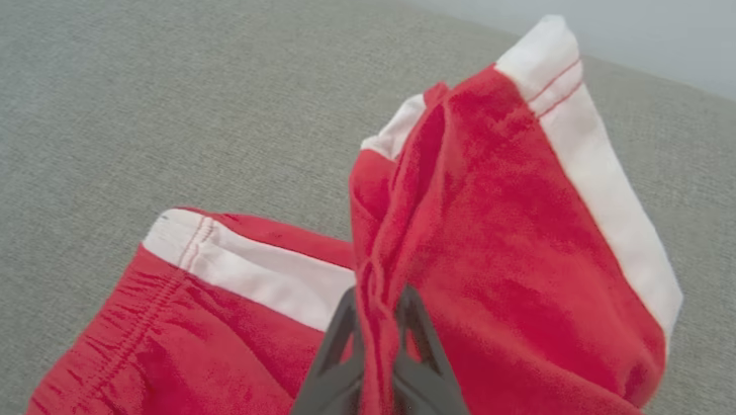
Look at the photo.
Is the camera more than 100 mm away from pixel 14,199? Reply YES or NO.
YES
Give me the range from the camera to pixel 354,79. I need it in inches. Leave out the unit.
12.4
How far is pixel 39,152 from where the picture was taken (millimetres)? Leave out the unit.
275
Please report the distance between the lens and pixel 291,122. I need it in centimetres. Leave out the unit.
28.8
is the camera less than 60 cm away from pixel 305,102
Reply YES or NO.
YES
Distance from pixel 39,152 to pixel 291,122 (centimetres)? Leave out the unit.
13.2
